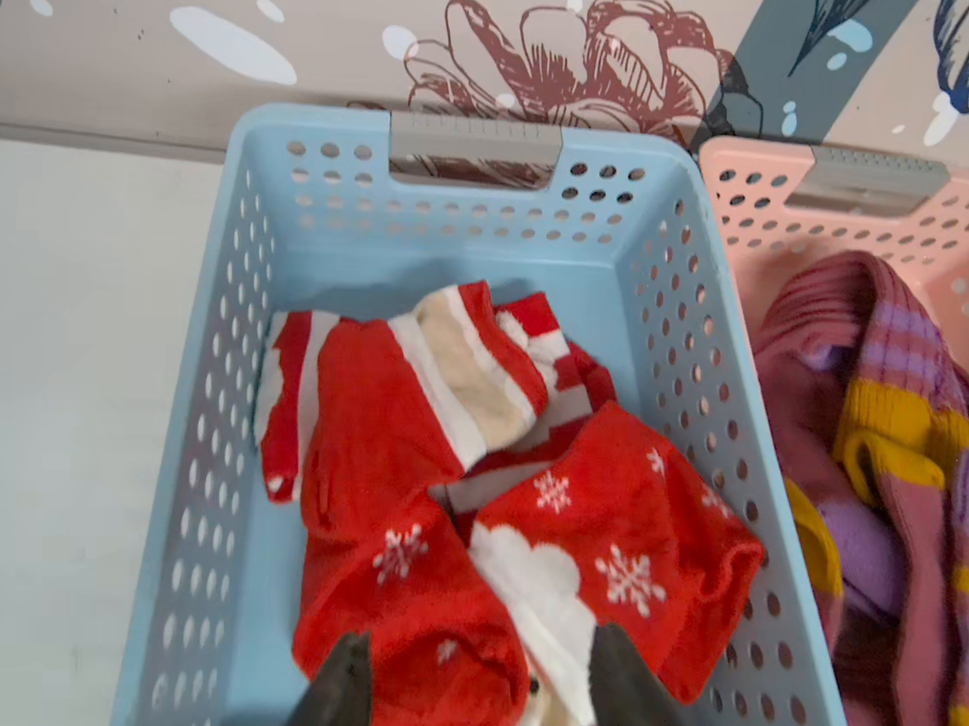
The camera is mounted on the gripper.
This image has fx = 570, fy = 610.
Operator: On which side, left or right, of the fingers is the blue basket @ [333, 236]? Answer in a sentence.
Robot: To bring the tool in line with the blue basket, nudge it left.
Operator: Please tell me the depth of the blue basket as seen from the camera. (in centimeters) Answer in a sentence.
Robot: From the viewpoint of this photo, the blue basket is 30.6 cm away.
